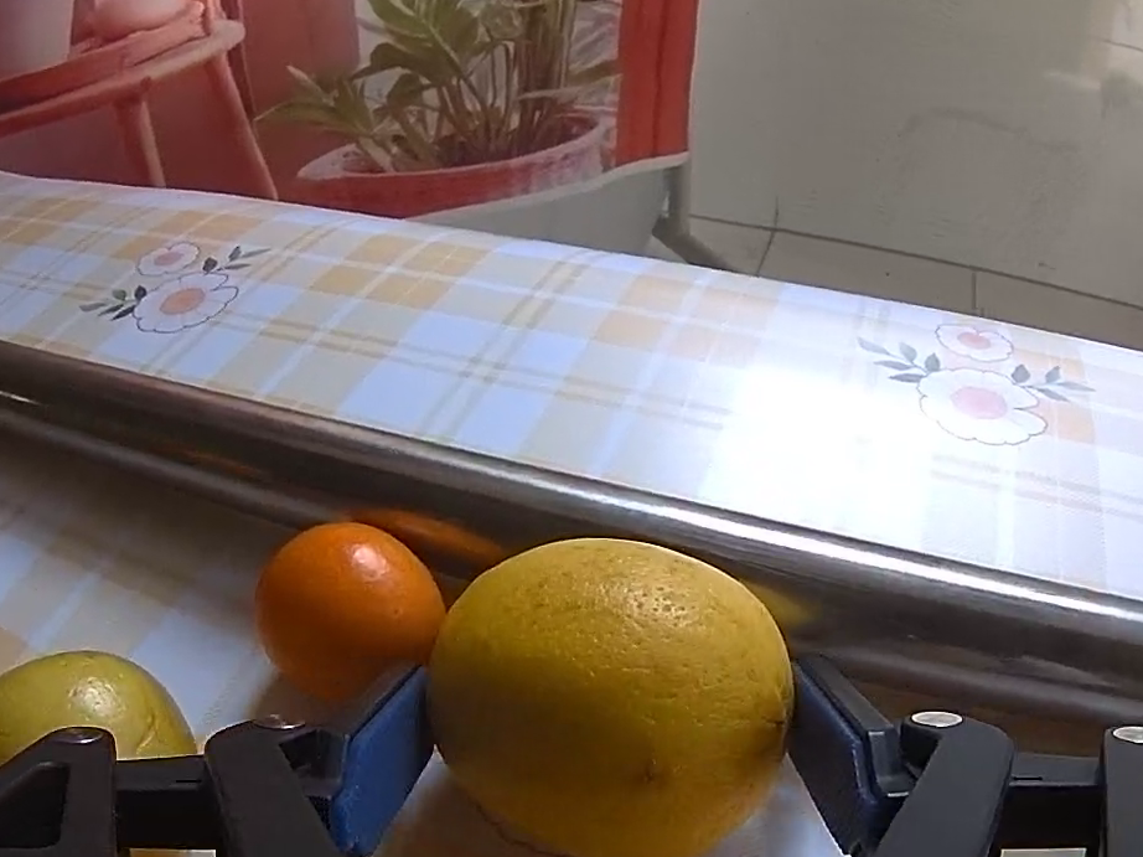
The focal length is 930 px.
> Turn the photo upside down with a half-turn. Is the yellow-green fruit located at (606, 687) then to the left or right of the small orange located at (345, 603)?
left
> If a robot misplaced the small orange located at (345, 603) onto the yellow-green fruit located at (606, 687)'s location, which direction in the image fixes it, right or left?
left
